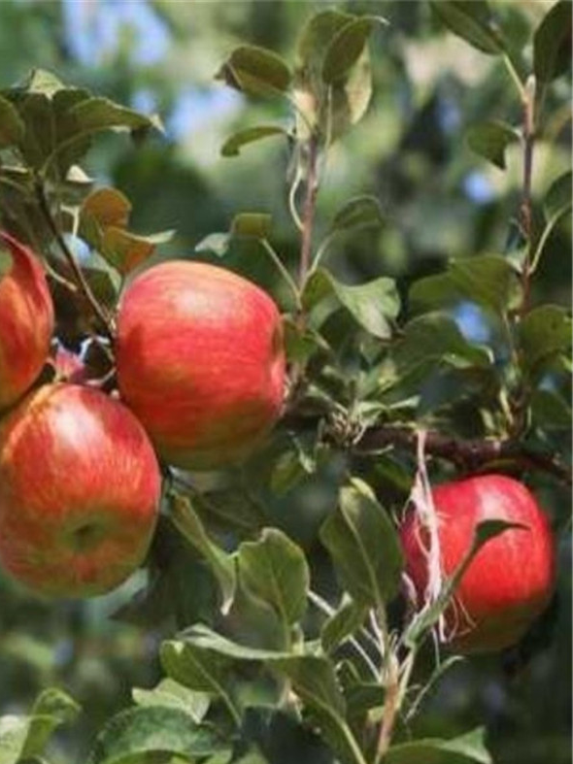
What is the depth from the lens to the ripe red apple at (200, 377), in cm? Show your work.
Edge pixels: (200, 262), (200, 469)
Actual size parallel to the image plane ≈ 8.1 cm
Apparent size = 469 - 262 = 207 px
Focal length ≈ 4570 px
Depth = focal length · actual size / apparent size = 4570 · 8.1 / 207 = 178.8 cm
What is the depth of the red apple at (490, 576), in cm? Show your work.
Edge pixels: (479, 474), (479, 654)
Actual size parallel to the image plane ≈ 7.3 cm
Apparent size = 654 - 474 = 180 px
Depth = focal length · actual size / apparent size = 4570 · 7.3 / 180 = 185.3 cm
